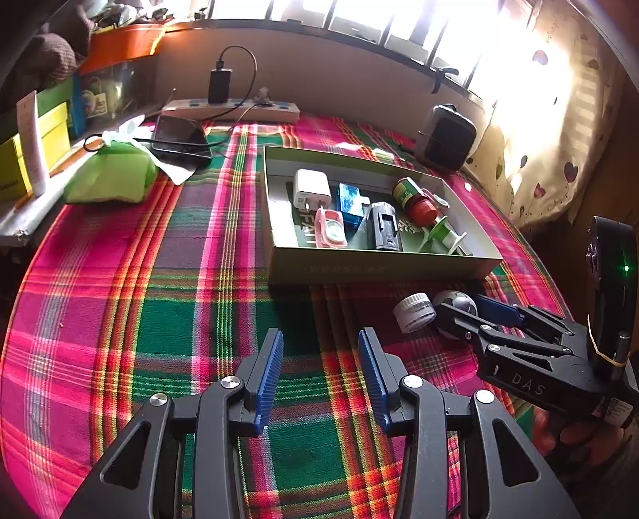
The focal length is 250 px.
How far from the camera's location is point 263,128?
13.48 inches

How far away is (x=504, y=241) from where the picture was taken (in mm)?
327

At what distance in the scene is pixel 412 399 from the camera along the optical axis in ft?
0.23

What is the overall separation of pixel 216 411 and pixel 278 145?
1.064ft

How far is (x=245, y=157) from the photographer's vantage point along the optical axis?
26.1 centimetres

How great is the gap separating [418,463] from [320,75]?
2.098 ft

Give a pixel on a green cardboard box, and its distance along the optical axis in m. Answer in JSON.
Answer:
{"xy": [380, 270], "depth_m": 0.172}

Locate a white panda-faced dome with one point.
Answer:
(459, 302)

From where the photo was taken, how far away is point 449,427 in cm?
6.2

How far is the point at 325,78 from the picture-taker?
0.45 meters

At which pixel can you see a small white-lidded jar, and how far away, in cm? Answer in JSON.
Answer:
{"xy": [413, 311], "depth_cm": 15.3}

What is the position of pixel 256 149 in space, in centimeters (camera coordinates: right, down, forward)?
(-7.7, -15.2, 27.4)

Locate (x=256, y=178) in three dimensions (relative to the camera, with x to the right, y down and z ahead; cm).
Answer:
(-6.5, -9.8, 24.1)

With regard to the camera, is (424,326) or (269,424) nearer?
(269,424)

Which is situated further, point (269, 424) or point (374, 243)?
point (374, 243)

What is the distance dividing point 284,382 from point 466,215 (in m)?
0.28

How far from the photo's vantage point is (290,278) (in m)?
0.16

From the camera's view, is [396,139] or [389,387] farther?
[396,139]

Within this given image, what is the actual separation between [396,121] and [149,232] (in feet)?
2.05

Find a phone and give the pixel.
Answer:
[182,140]

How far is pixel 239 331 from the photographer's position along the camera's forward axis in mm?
137
